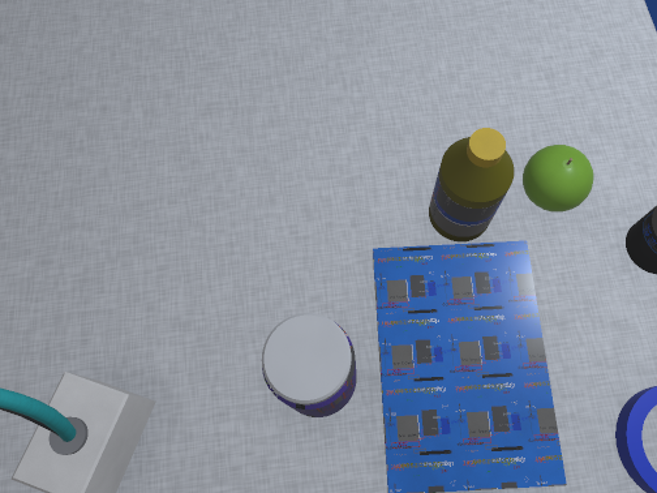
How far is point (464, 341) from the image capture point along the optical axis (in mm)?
546

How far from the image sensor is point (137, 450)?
544 mm

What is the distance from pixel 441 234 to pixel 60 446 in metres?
0.390

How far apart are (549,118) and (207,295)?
418 millimetres

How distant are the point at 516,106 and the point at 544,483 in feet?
1.285

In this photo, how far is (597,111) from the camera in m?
0.635

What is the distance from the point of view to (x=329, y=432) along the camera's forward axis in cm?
53.9

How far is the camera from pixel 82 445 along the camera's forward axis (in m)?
0.477

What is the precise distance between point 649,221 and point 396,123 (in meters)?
0.276

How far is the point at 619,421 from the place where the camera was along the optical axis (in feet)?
1.707

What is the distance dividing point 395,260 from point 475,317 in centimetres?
9.5

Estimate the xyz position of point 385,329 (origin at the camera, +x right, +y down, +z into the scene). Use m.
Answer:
(0.055, 0.079, 0.554)

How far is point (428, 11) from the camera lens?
2.273ft

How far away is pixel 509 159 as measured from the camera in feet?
1.639

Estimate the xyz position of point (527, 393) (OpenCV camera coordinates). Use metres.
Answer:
(0.183, 0.134, 0.527)

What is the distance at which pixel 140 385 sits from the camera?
56.4 centimetres

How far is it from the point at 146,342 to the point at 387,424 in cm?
24.6

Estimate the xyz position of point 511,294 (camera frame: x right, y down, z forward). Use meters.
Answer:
(0.179, 0.046, 0.558)
